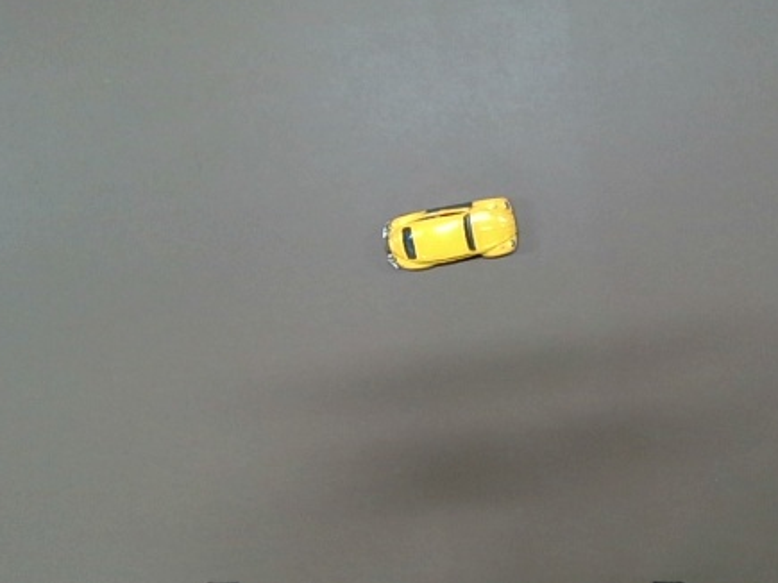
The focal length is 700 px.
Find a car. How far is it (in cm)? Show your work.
Position in the image: (473, 229)
Endpoints: (384, 245), (515, 224)
Span in pixels = sqrt((515 - 384)**2 + (245 - 224)**2) = 133 px
True span ~ 10.9 cm
Depth = focal length * true span / span in pixels = 700 * 10.9 / 133 = 57.4 cm
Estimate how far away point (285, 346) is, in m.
0.607
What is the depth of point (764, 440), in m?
0.620
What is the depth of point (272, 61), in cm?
55.6
